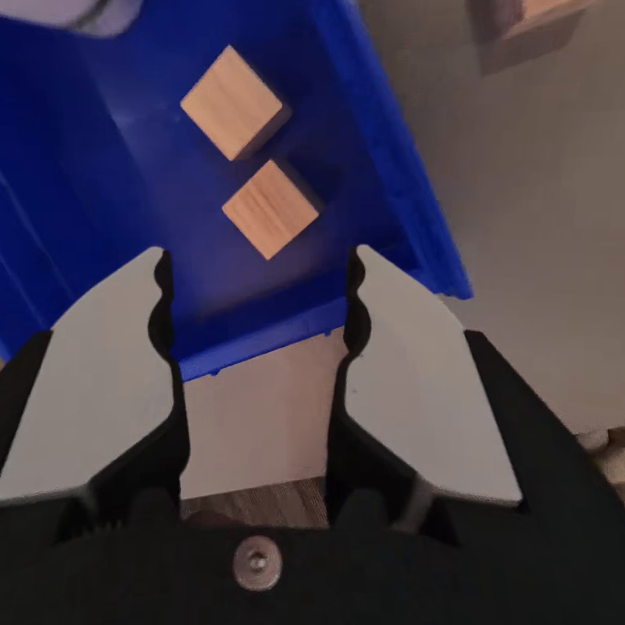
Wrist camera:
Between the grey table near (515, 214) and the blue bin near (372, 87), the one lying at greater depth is the grey table.
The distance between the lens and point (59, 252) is 23.4 cm.
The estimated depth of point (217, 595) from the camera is 4.8 cm.
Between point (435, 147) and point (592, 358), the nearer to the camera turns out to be point (435, 147).
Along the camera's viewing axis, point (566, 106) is 21.8 cm out.
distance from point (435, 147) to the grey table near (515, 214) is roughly 5.8 cm
